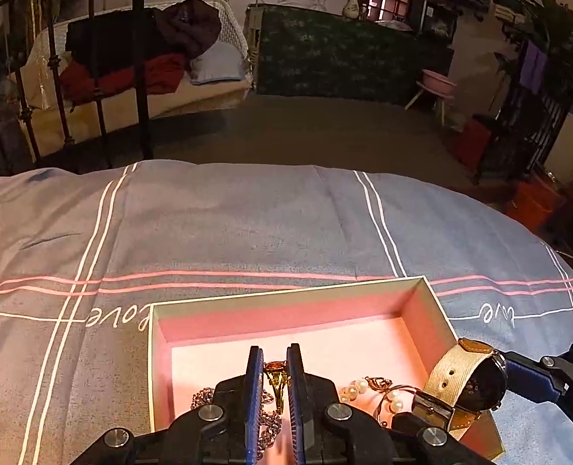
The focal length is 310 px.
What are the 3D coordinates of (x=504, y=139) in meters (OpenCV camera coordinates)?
(1.386, -0.653, 1.556)

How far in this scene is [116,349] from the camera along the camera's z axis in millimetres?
198

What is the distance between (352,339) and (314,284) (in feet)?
0.196

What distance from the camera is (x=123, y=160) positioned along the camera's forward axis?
1.243 metres

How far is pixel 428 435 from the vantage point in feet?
0.197

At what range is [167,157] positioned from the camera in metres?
1.395

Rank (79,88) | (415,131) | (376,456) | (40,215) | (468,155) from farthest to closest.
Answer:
(415,131)
(468,155)
(79,88)
(40,215)
(376,456)

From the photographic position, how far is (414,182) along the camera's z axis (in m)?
0.414

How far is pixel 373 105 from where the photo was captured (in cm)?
244.9

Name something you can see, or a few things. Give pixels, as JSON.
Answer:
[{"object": "gold ring", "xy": [276, 379]}]

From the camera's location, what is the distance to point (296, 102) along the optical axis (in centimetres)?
219.2

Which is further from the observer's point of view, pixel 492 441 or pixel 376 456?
pixel 492 441

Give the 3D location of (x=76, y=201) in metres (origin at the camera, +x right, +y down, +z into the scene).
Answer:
(-0.259, -0.048, 0.320)

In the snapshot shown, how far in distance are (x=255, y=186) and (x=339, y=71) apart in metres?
2.305

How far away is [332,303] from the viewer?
21.5cm

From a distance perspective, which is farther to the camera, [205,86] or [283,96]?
[283,96]

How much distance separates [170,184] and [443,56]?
10.185ft

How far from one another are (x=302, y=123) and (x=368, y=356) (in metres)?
1.849
